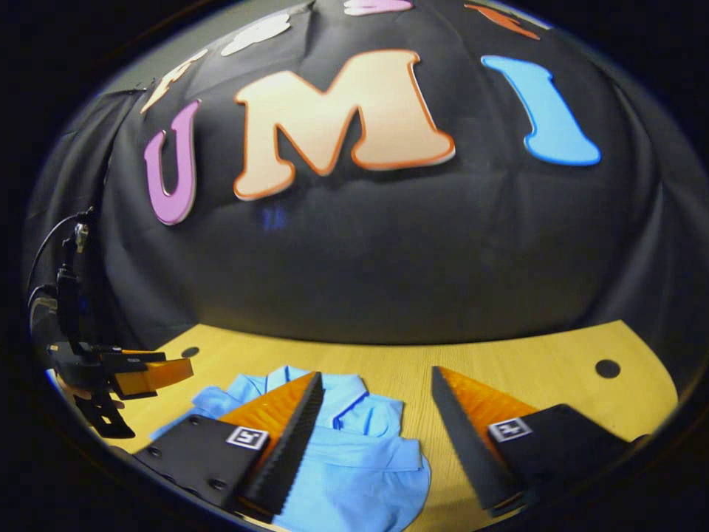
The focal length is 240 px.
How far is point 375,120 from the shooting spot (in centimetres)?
29.3

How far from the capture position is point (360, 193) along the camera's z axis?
0.333m

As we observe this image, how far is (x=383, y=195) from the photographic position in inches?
12.85

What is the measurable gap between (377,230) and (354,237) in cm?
3.7

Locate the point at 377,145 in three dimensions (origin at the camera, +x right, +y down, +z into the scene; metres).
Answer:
(0.030, -0.201, 0.305)

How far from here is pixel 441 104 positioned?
0.855 feet

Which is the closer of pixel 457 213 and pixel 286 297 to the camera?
pixel 457 213

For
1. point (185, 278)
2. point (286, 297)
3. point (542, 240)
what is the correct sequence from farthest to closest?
point (185, 278), point (286, 297), point (542, 240)

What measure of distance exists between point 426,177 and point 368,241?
138mm

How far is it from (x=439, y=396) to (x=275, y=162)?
0.407 m

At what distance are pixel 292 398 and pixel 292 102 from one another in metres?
0.456

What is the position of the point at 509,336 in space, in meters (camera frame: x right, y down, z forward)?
(0.284, 0.148, 0.350)

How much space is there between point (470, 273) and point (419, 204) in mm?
142

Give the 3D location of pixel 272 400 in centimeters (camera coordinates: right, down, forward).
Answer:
(-4.5, 8.0, 10.0)

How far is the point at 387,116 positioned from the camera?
28.7 cm

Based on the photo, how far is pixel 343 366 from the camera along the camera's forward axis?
38.2 centimetres

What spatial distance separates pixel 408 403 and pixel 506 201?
357 mm

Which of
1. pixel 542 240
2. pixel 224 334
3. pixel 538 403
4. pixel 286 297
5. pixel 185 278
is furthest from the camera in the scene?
pixel 224 334

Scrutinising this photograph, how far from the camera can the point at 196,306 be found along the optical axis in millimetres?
535

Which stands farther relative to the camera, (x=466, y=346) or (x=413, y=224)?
(x=466, y=346)

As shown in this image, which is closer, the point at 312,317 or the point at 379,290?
the point at 379,290

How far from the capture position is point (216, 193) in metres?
0.382

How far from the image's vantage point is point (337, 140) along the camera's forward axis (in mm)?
313
